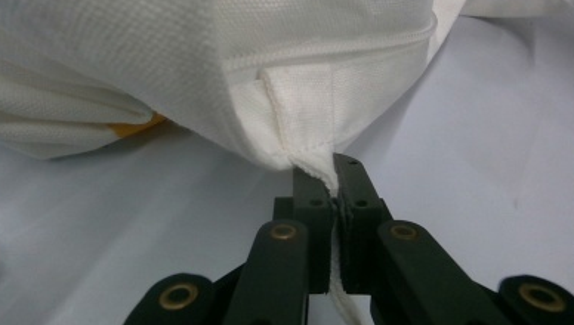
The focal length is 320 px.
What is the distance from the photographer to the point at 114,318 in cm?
9.8

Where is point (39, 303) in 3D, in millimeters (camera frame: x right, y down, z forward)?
(-73, 42, 96)

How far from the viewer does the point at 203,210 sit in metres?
0.120

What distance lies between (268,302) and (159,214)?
76 millimetres

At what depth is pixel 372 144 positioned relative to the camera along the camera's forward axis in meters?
0.153

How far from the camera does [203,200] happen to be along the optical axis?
0.122 m

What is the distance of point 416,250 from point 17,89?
0.099 metres

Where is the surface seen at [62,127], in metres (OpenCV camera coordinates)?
(-0.073, -0.011, 0.105)

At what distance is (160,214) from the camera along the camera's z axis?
0.116 meters

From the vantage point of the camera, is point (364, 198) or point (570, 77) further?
point (570, 77)

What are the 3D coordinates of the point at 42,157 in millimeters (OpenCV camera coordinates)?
(-84, -2, 111)

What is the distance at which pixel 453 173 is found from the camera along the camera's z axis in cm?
15.6

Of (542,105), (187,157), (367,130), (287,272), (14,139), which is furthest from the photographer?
(542,105)

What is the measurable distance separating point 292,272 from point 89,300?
0.076m

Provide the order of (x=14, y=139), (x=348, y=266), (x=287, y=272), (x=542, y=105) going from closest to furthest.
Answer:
1. (x=287, y=272)
2. (x=348, y=266)
3. (x=14, y=139)
4. (x=542, y=105)

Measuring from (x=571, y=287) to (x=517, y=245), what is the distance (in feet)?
0.091

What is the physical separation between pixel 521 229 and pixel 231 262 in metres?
0.136

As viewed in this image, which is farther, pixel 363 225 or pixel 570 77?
pixel 570 77

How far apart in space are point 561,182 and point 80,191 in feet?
0.760

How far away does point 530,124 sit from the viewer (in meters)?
0.190

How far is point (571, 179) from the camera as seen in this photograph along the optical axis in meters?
0.176

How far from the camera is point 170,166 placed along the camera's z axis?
4.94 inches
